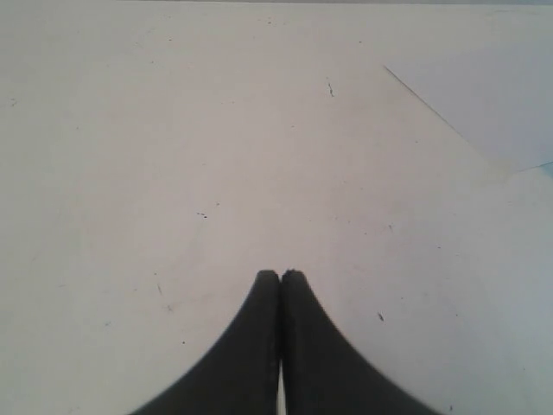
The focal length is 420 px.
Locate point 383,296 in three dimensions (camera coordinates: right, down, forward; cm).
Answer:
(6.8, 6.9, 27.1)

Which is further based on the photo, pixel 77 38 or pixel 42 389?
pixel 77 38

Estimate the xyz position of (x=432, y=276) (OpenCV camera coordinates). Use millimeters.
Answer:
(104, 58, 285)

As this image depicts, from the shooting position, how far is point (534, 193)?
0.35 m

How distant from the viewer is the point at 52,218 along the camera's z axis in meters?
0.32

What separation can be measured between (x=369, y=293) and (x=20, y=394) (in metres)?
0.20

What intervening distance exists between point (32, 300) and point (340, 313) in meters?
0.19

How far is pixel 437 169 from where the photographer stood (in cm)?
36.9

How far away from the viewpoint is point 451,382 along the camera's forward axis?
0.23 meters

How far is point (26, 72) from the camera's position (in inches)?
19.08

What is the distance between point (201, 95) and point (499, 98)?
1.035ft

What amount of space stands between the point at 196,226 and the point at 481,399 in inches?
8.06

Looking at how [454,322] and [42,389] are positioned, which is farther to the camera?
[454,322]

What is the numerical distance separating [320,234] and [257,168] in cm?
8.9

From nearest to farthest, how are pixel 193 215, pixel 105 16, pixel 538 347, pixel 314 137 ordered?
1. pixel 538 347
2. pixel 193 215
3. pixel 314 137
4. pixel 105 16

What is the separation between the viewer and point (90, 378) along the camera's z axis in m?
0.23

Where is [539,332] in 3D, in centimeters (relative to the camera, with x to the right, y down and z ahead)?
(15.7, 8.6, 25.6)

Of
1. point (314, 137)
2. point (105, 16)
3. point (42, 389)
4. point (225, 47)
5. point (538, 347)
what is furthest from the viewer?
point (105, 16)

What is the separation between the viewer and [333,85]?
0.48 metres

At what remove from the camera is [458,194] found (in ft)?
1.13

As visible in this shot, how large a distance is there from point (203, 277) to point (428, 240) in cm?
16.1

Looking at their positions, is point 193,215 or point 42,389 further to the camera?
point 193,215

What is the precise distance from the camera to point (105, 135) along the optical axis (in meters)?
0.40
